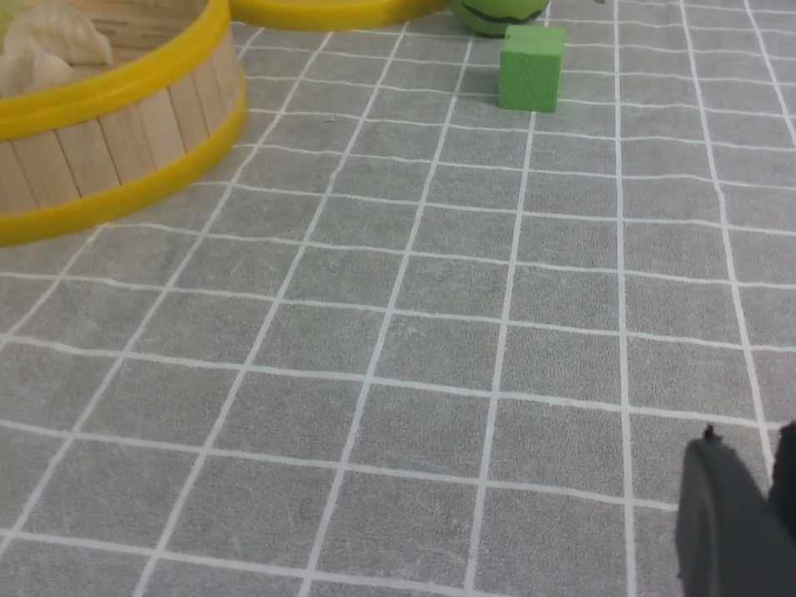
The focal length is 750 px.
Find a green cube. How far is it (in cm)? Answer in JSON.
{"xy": [531, 68], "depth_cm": 42.3}
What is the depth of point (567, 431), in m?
0.27
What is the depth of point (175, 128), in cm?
36.7
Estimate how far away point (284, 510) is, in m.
0.25
